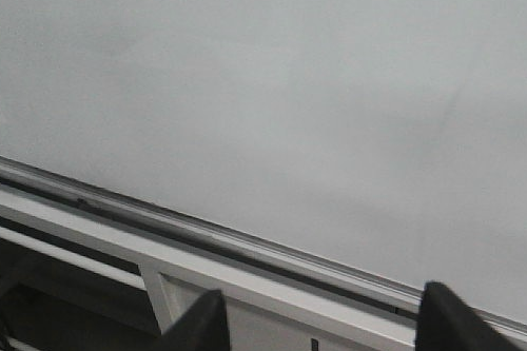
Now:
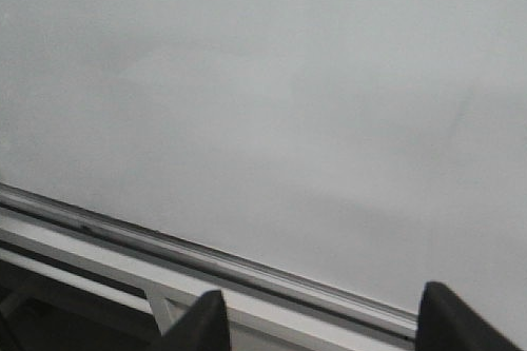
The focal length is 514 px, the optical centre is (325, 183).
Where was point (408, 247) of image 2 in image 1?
[399, 217]
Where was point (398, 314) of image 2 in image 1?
[389, 286]
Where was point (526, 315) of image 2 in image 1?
[512, 284]
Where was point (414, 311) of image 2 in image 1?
[405, 284]
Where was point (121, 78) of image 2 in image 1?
[121, 47]
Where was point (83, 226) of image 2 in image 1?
[79, 199]
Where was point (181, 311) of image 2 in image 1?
[175, 287]
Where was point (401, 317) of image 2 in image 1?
[391, 289]
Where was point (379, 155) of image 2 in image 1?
[374, 124]
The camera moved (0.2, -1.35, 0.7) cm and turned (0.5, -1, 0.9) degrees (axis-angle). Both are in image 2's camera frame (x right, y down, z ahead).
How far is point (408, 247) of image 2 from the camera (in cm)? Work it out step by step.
In image 1: (399, 217)
Lens distortion: small
With the camera's turn undone = (399, 217) rotated by (-0.5, 1, -0.9) degrees = (409, 220)
Disparity in y = 220 - 247 = -27 px
Pixels from centre = 220 - 183 = 37 px
Depth = (focal length × move down - pixels from centre × move ahead) / disparity = (514 × (-1.35) - 37 × 0.7) / (-27) = (-693.9 - 25.9) / (-27) = -719.8 / (-27) = 26.7 cm
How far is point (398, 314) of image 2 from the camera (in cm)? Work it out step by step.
In image 1: (389, 286)
Lens distortion: small
With the camera's turn undone = (389, 286) rotated by (-0.5, 1, -0.9) degrees = (400, 290)
Disparity in y = 290 - 314 = -24 px
Pixels from centre = 290 - 183 = 107 px
Depth = (focal length × move down - pixels from centre × move ahead) / disparity = (514 × (-1.35) - 107 × 0.7) / (-24) = (-693.9 - 74.9) / (-24) = -768.8 / (-24) = 32.0 cm
